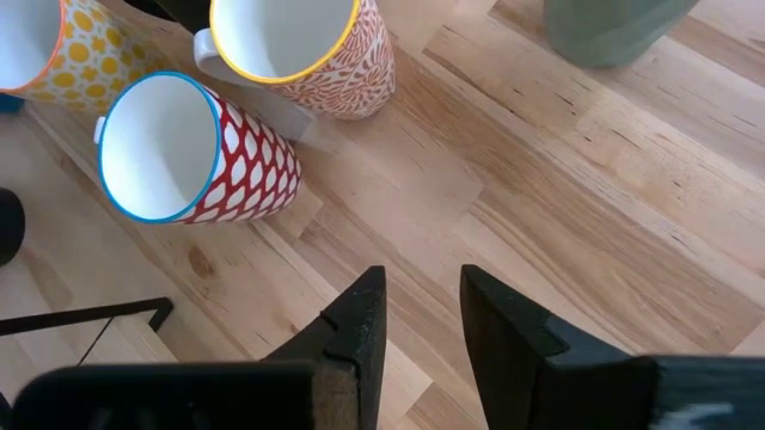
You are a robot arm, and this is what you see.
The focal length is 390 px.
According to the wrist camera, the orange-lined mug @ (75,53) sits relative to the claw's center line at seven centimetres up.
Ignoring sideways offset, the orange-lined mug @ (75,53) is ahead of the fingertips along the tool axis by seventeen centimetres.
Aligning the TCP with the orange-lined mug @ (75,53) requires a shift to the left.
